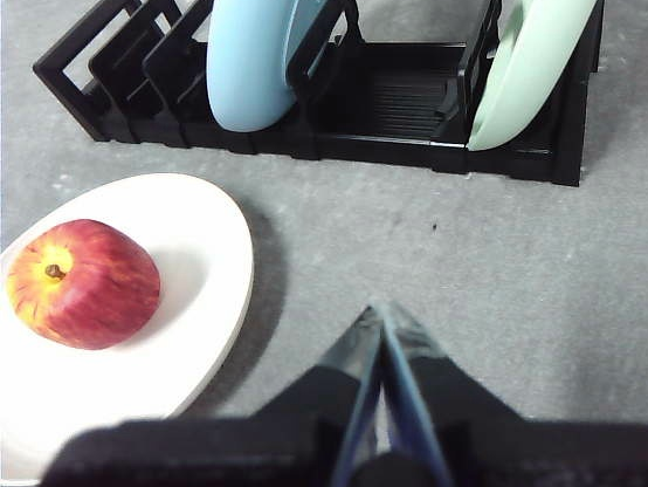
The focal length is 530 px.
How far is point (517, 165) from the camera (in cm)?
32.5
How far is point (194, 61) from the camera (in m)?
0.44
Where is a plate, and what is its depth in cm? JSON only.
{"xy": [200, 288], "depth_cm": 33.2}
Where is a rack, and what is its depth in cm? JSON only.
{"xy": [386, 100], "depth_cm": 40.3}
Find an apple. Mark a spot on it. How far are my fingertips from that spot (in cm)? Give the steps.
Where the fingertips would meet: at (383, 317), depth ≈ 13.4 cm
Apple: at (82, 282), depth ≈ 27.0 cm
Forward = object depth - fingertip depth = 27.0 - 13.4 = 13.6 cm
Right of the fingertips ≈ -15.3 cm
Down from the fingertips ≈ 0.9 cm
Distance = √(forward² + right² + down²) = √(13.6² + (-15.3)² + 0.9²) = 20.5 cm
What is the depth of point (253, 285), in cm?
33.1
